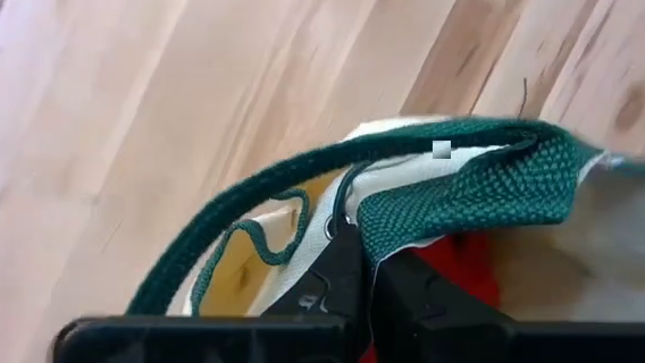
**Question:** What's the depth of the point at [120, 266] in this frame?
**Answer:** The depth is 20.9 centimeters.

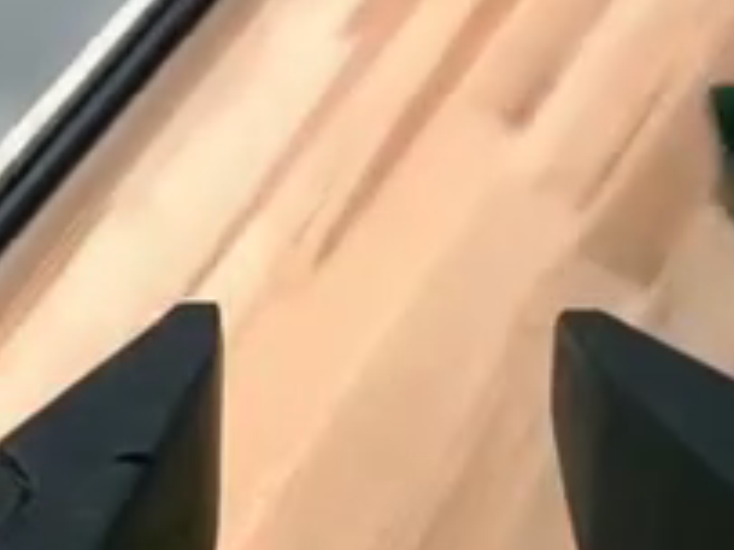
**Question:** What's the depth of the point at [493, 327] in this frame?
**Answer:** The depth is 54.8 centimeters.

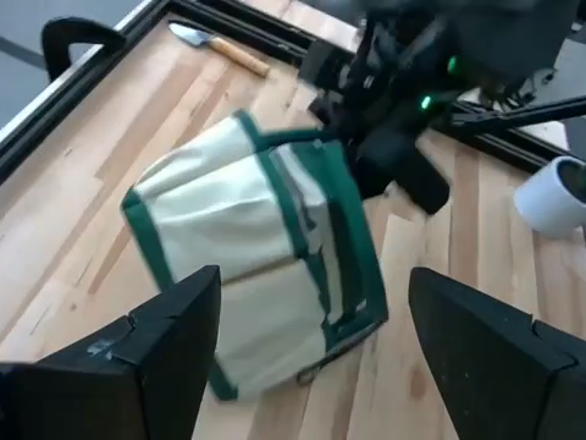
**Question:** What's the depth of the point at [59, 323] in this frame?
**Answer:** The depth is 33.9 centimeters.

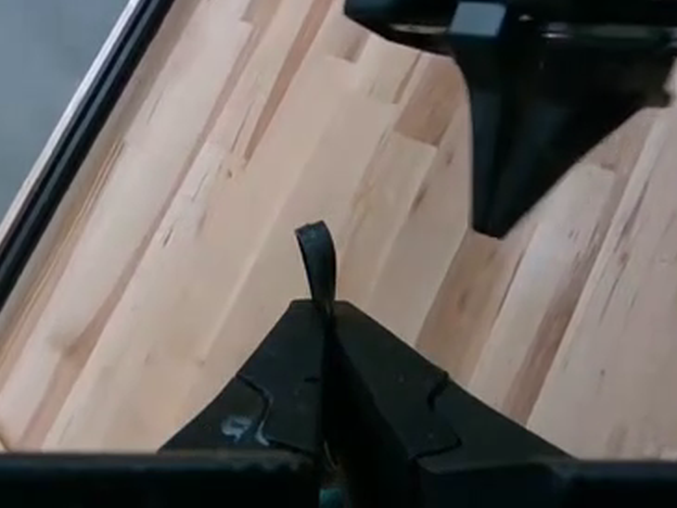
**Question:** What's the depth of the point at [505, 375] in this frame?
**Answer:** The depth is 43.5 centimeters.

